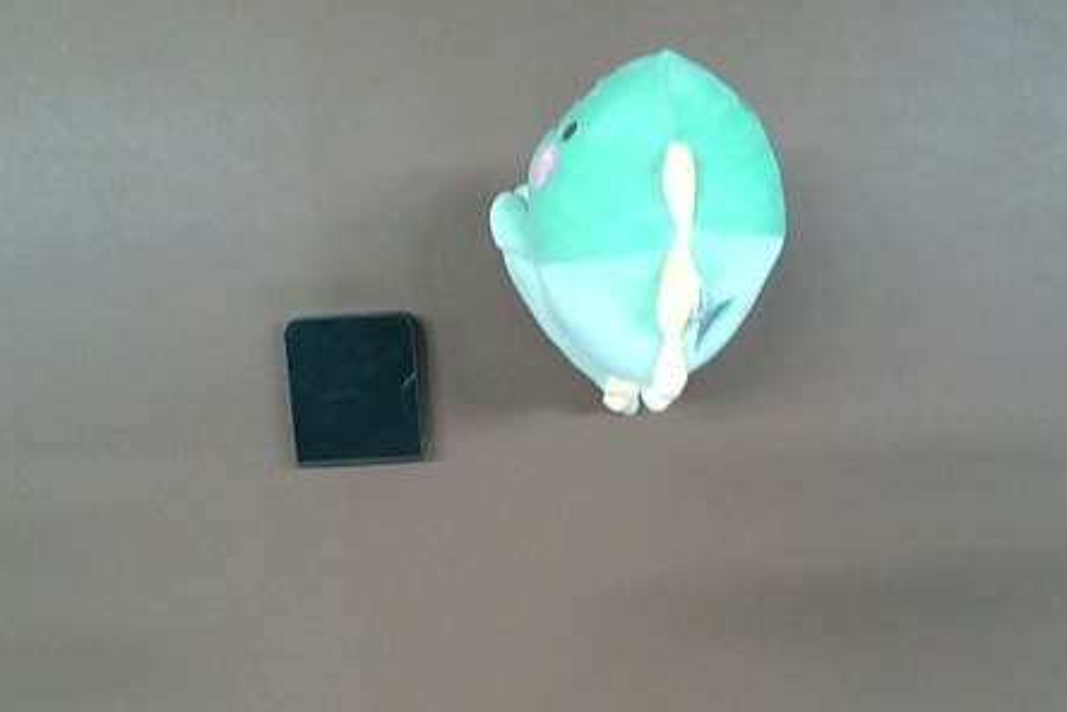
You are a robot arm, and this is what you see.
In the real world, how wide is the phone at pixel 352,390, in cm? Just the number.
7.6

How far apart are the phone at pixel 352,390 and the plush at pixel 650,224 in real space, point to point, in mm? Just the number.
239

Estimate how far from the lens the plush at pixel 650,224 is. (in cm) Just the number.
34.1

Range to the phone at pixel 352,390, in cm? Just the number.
52.5

